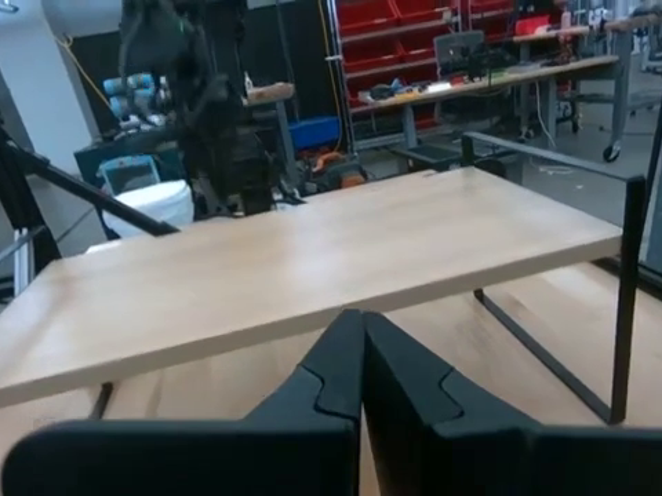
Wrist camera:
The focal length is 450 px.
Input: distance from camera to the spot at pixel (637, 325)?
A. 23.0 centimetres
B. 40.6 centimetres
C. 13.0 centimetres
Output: B
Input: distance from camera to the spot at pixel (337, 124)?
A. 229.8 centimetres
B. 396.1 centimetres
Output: B
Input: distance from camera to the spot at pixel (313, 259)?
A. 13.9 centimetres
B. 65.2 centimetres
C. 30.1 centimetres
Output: C
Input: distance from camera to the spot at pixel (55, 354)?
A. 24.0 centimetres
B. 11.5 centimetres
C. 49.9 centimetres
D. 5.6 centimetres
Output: A
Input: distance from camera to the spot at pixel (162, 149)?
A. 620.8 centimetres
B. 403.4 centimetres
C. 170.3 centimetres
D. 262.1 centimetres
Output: D
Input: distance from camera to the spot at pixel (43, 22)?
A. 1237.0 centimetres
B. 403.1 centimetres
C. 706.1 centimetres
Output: B
